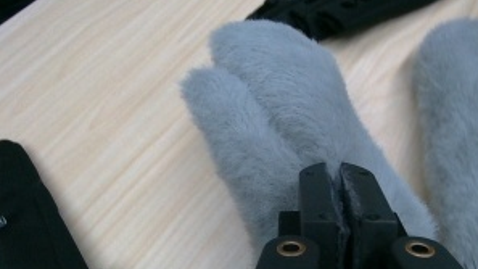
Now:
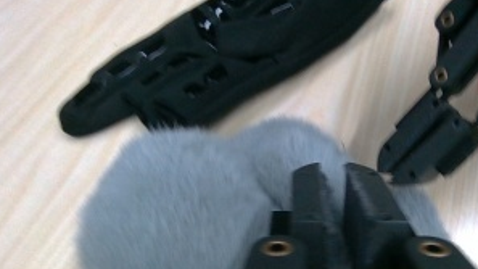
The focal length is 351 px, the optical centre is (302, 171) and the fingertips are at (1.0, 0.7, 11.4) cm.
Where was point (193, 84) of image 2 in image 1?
[347, 2]
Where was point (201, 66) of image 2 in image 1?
out of view
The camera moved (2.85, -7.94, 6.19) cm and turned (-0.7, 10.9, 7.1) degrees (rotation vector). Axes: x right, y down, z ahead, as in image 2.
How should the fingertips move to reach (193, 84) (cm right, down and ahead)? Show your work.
Same point in image 1: (347, 2)
Lens distortion: small
Corrected for the turn = (347, 2) rotated by (0.7, -10.9, -7.1) degrees = (259, -3)
Shift in y = -3 - 84 = -87 px
Pixels from centre = -3 - 171 = -174 px
Depth = (focal length · move down - pixels from centre · move ahead) / shift = (351 · (-7.94) - (-174) · 6.19) / (-87) = (-2786.94 - (-1077.06)) / (-87) = -1709.88 / (-87) = 19.7 cm
Right of the camera = (x - centre x) · depth / focal length = (193 - 302) · 19.7 / 351 = -6.1 cm
Down from the camera = (y - centre y) · depth / focal length = (84 - 171) · 19.7 / 351 = -4.9 cm
From the fingertips = (right, down, depth) - fingertips = (-6.1, -4.9, 19.7) - (1.0, 0.7, 11.4) = (-7.1, -5.6, 8.3) cm
Would closing now pinch that exact spot? no
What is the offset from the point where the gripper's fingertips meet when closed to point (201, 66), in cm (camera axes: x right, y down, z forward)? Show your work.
Same point in image 1: out of view, so can't triangulate
Estimated depth ≈ 20.4 cm
Right of the camera = (x - centre x) · depth / focal length = (201 - 302) · 20.4 / 351 = -5.9 cm
Down from the camera = (y - centre y) · depth / focal length = (66 - 171) · 20.4 / 351 = -6.1 cm
From the fingertips = (right, down, depth) - fingertips = (-5.9, -6.1, 20.4) - (1.0, 0.7, 11.4) = (-6.9, -6.8, 9.0) cm
Would closing now pinch that exact spot? no
